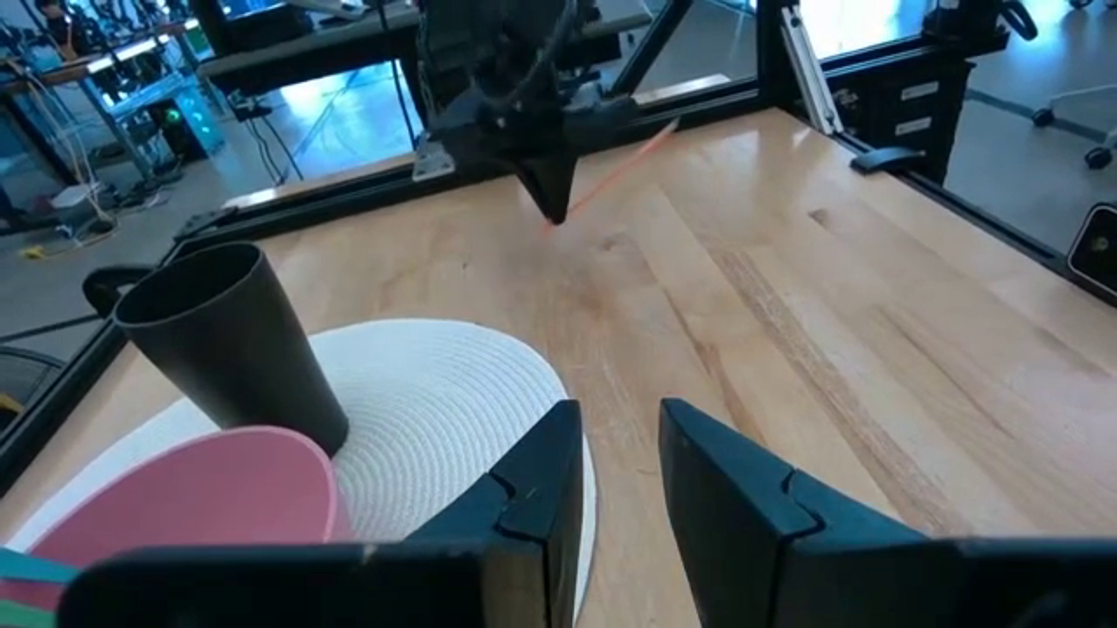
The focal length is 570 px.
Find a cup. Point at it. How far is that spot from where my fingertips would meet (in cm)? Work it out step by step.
Where the fingertips would meet: at (615, 420), depth ~ 11.0 cm
Cup: at (203, 314), depth ~ 27.6 cm
Ahead = object depth - fingertip depth = 27.6 - 11.0 = 16.6 cm
Right of the fingertips ~ -18.7 cm
Down from the fingertips ~ -2.2 cm
Total distance = sqrt(ahead**2 + right**2 + down**2) = sqrt(16.6**2 + (-18.7)**2 + (-2.2)**2) = 25.1 cm
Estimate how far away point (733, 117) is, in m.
0.693
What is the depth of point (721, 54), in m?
3.401
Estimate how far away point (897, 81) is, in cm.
70.6
